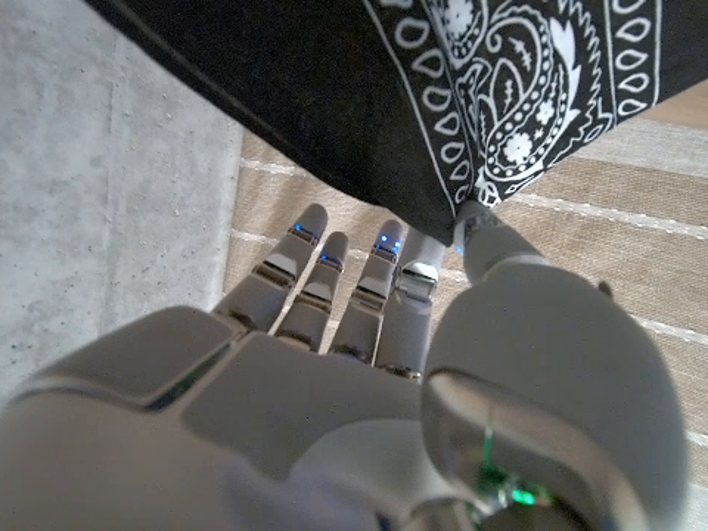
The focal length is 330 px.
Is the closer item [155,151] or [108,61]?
[108,61]

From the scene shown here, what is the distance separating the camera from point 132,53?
405mm

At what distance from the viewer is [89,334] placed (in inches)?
17.97

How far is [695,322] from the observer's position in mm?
339

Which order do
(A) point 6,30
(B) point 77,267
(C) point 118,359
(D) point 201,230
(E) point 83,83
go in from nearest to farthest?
(C) point 118,359 < (A) point 6,30 < (E) point 83,83 < (B) point 77,267 < (D) point 201,230

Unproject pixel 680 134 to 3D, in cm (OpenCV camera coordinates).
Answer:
(36.0, -13.3, 33.0)

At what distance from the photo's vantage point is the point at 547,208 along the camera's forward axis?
0.388 meters

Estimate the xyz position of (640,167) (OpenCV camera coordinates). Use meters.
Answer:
(0.328, -0.104, 0.346)

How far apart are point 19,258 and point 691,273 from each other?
2.372 feet

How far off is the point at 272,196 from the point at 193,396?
50.7 centimetres

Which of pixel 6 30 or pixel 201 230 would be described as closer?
pixel 6 30

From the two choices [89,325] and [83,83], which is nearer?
[83,83]

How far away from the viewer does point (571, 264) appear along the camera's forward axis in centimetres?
38.4

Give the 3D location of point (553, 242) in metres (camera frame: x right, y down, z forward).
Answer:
(0.252, -0.027, 0.389)

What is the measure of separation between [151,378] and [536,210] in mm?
433

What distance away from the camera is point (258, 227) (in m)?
0.560

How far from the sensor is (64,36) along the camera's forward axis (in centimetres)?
35.0

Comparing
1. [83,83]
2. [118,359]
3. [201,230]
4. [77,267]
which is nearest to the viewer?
[118,359]

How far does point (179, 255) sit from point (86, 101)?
22.3cm

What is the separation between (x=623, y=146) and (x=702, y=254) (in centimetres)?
14.3

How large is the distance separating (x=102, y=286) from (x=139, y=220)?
3.54 inches

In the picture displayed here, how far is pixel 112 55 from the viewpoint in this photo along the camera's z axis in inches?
15.29

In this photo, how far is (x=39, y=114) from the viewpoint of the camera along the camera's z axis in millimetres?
348
